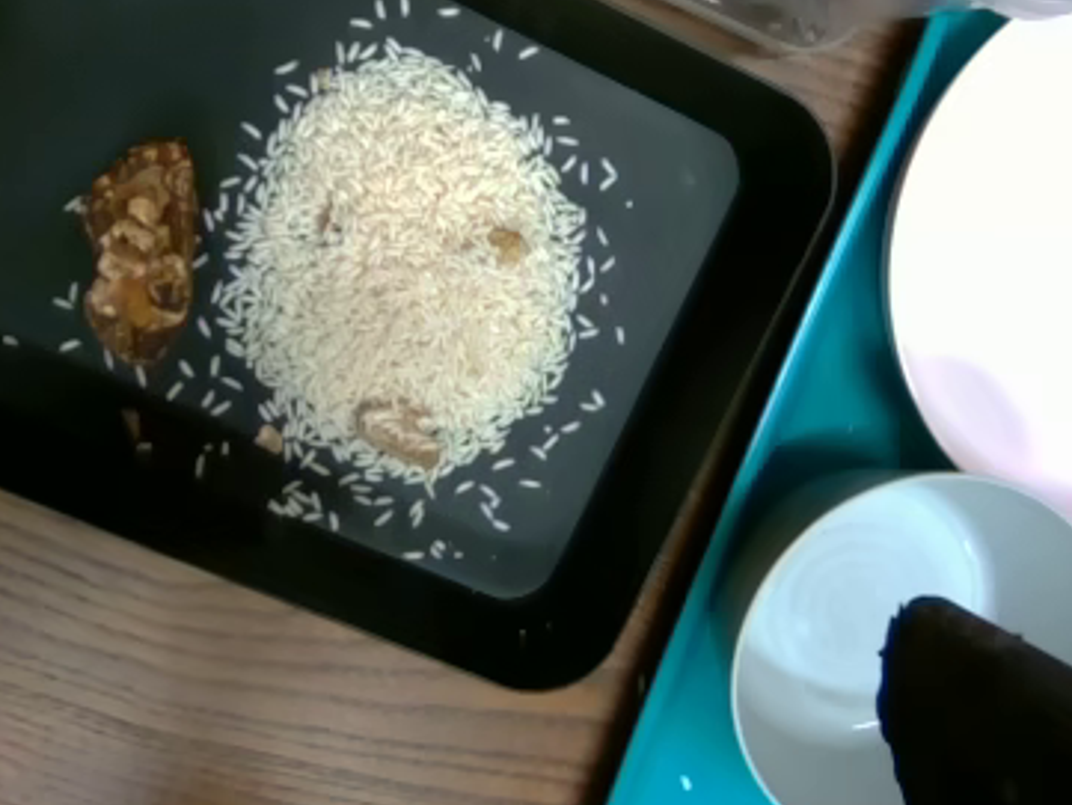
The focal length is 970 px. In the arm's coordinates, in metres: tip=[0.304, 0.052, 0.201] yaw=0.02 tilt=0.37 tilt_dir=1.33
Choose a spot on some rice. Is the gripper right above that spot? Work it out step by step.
Rice: at (381, 310)
Going straight down, the gripper lands at: (358, 340)
Offset right in the picture ~ 0.007 m
Offset up in the picture ~ 0.009 m
Picture right, in the arm's axes = (cos(yaw), sin(yaw)) = (cos(0.02), sin(0.02)) = (1.000, 0.020)
Picture up, in the arm's axes = (-sin(yaw), cos(yaw)) = (-0.020, 1.000)
Move = offset right * picture right + offset up * picture up = 0.007 * (1.000, 0.020) + 0.009 * (-0.020, 1.000) = (0.007, 0.009) m
Goal = tip + move = (0.304, 0.052) + (0.007, 0.009) = (0.311, 0.061) m
Length of the move = sqrt(0.007**2 + 0.009**2) = 0.011 m
Lined up (within 0.02 m)? 0.011 < 0.02, so yes
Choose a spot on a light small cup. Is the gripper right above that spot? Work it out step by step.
Light small cup: at (877, 542)
Going straight down, the gripper lands at: (358, 340)
Offset right in the picture ~ 0.171 m
Offset up in the picture ~ -0.068 m
Picture right, in the arm's axes = (cos(yaw), sin(yaw)) = (cos(0.02), sin(0.02)) = (1.000, 0.020)
Picture up, in the arm's axes = (-sin(yaw), cos(yaw)) = (-0.020, 1.000)
Move = offset right * picture right + offset up * picture up = 0.171 * (1.000, 0.020) + (-0.068) * (-0.020, 1.000) = (0.172, -0.065) m
Goal = tip + move = (0.304, 0.052) + (0.172, -0.065) = (0.476, -0.013) m
Length of the move = sqrt(0.172**2 + (-0.065)**2) = 0.184 m
Lined up (within 0.02 m)? 0.184 >= 0.02, so no
